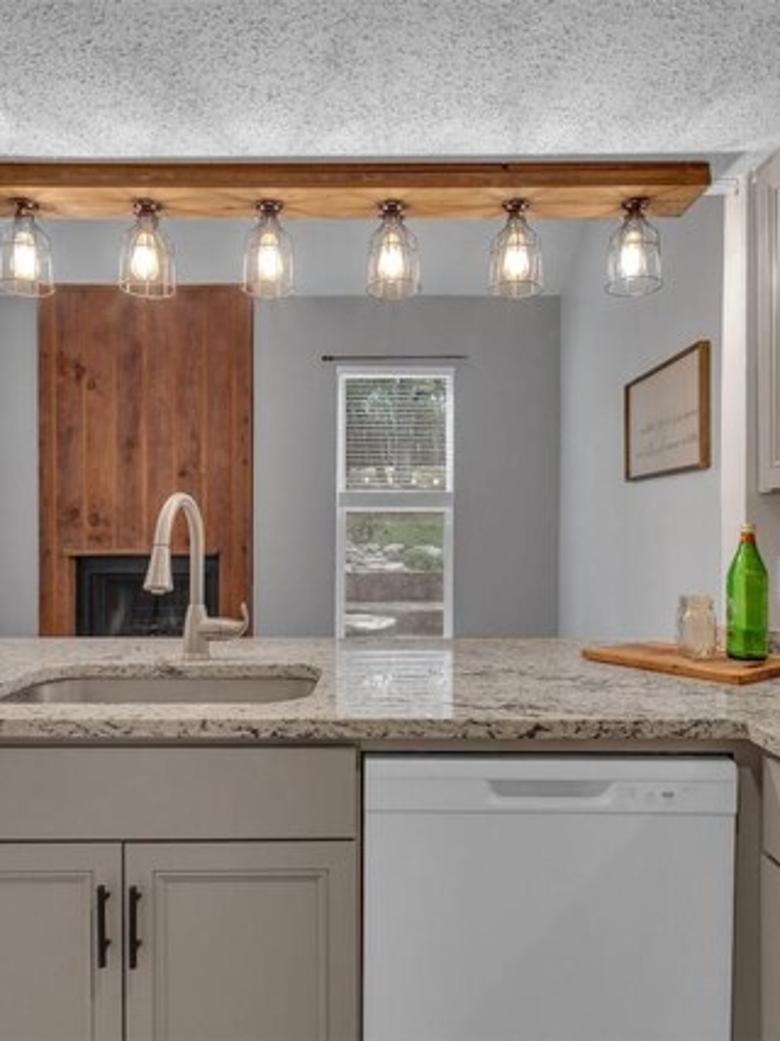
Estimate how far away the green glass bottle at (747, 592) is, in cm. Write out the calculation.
Edges: (748, 525), (747, 661)
Physical size ≈ 28.4 cm
Size in the image = sqrt((748 - 747)^2 + (661 - 525)^2) = 136 px
Focal length ≈ 880 px
Depth = focal length * physical size / size in the image = 880 * 28.4 / 136 = 183.8 cm
